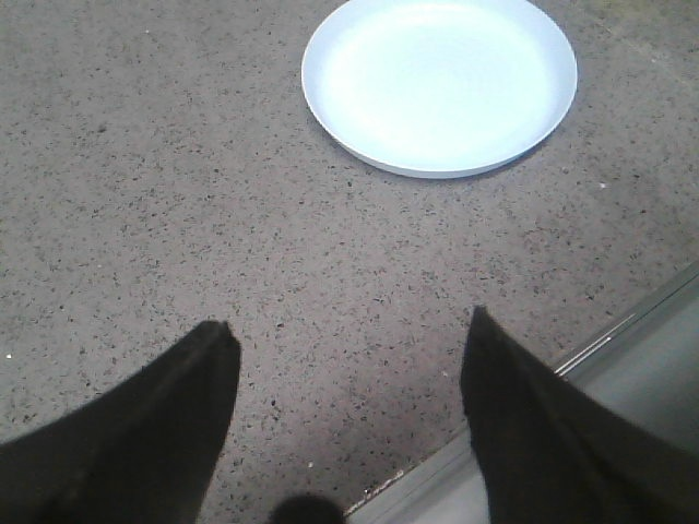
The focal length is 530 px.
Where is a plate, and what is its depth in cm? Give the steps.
Position in the image: (430, 87)
Endpoints: (303, 88), (575, 88)
Span in pixels = 575 - 303 = 272 px
Real span ≈ 17.8 cm
Distance = focal length × real span / span in pixels = 530 × 17.8 / 272 = 34.7 cm
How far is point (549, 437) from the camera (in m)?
0.080
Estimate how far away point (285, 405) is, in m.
0.273
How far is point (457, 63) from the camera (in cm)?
38.6
